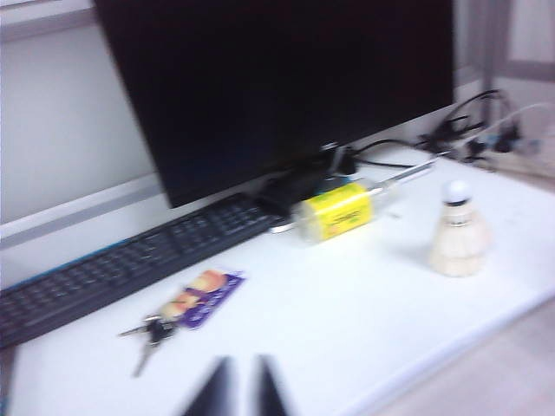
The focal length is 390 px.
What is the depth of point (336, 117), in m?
0.638
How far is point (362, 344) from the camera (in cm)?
40.5
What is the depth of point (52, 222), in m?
0.607
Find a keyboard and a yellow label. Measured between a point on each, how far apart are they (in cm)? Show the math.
Keyboard: pixel (74, 289), depth ≈ 54.7 cm
Yellow label: pixel (343, 208), depth ≈ 55.7 cm
Difference in the image plane ≈ 39.1 cm
Depth difference = 55.7 − 54.7 = 1.0 cm
Distance = √(difference in the image plane² + depth difference²) = √(39.1² + 1.0²) = 39.1 cm
